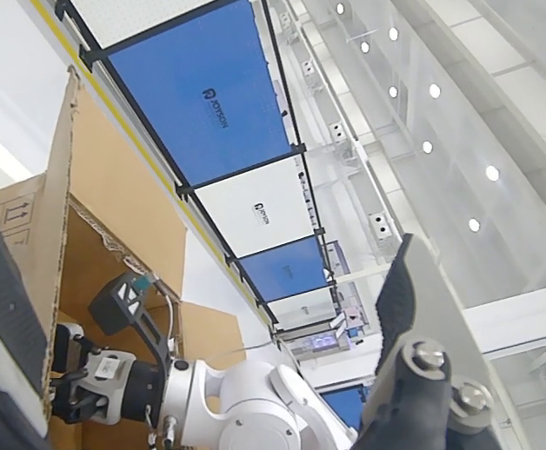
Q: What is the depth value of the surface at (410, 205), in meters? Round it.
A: About 7.0 m.
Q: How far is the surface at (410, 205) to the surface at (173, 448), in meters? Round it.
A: Around 7.0 m.
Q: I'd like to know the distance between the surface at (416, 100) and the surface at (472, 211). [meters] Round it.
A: About 1.9 m.
